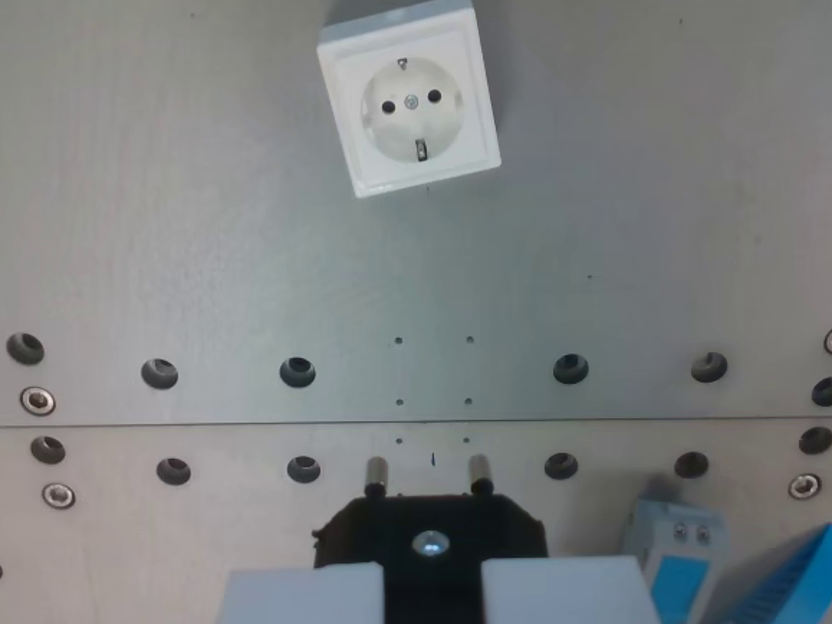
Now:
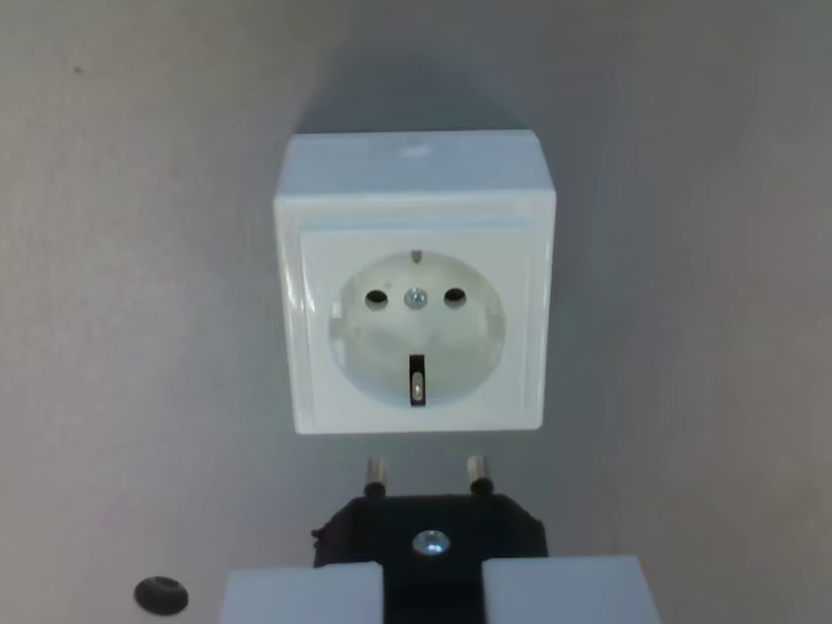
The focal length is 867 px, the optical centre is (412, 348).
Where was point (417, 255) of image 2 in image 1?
[403, 62]
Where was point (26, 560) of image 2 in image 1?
[206, 361]
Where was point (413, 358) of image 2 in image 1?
[417, 141]
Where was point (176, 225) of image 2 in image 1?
[264, 102]
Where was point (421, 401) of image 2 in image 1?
[424, 158]
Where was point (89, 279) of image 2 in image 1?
[218, 149]
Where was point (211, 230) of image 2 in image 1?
[286, 101]
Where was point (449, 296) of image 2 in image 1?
[431, 98]
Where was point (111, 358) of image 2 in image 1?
[239, 202]
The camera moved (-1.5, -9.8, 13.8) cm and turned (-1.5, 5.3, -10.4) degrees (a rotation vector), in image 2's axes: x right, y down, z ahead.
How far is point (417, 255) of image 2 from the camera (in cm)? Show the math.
Same point in image 1: (403, 62)
Lens distortion: small
With the camera's turn undone = (403, 62) rotated by (1.5, -5.3, 10.4) degrees = (377, 32)
Disparity in y = 32 - 255 = -223 px
Pixels from centre = 32 - 348 = -316 px
Depth = (focal length · move down - pixels from centre · move ahead) / disparity = (867 · (-9.8) - (-316) · 13.8) / (-223) = (-8496.6 - (-4360.8)) / (-223) = -4135.8 / (-223) = 18.5 cm
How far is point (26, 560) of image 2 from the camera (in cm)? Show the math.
Same point in image 1: (206, 361)
Lens distortion: small
With the camera's turn undone = (206, 361) rotated by (1.5, -5.3, 10.4) degrees = (123, 293)
Disparity in y = 293 - 560 = -267 px
Pixels from centre = 293 - 348 = -55 px
Depth = (focal length · move down - pixels from centre · move ahead) / disparity = (867 · (-9.8) - (-55) · 13.8) / (-267) = (-8496.6 - (-759)) / (-267) = -7737.6 / (-267) = 29.0 cm
